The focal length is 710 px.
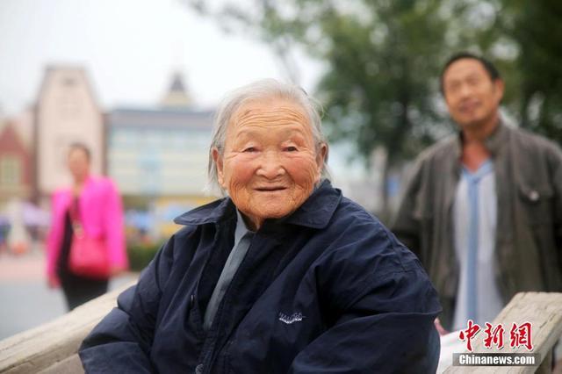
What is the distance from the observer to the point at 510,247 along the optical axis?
317cm

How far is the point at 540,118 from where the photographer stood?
15.0 meters

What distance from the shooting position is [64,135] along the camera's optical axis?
15.4 m

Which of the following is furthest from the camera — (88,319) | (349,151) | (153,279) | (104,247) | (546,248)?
(349,151)

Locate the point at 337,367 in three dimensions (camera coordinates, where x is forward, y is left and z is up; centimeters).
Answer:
(160, -13, -41)

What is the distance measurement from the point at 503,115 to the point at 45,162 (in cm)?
1334

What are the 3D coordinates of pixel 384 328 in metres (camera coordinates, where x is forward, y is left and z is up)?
(1.59, -0.23, -0.32)

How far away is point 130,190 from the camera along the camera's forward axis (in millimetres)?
15312

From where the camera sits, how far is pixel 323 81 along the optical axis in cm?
2134

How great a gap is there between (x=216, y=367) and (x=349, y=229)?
1.52ft

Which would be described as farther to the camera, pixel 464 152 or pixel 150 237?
pixel 150 237

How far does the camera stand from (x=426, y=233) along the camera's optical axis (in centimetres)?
353

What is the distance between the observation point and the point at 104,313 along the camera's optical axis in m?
2.49

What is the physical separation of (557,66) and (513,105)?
5845 mm

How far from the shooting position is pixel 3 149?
15.5 metres

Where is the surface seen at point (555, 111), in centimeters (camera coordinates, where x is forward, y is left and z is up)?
(1468, -565, 156)

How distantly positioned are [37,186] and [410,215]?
1354cm

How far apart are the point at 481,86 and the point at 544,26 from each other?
12.2 metres

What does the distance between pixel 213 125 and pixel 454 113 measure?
1782 mm

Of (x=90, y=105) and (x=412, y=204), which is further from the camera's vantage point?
(x=90, y=105)

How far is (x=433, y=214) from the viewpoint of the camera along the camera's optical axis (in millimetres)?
3508

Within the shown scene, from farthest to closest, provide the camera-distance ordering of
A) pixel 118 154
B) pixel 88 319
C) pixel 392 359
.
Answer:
pixel 118 154, pixel 88 319, pixel 392 359

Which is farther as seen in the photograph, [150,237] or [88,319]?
[150,237]
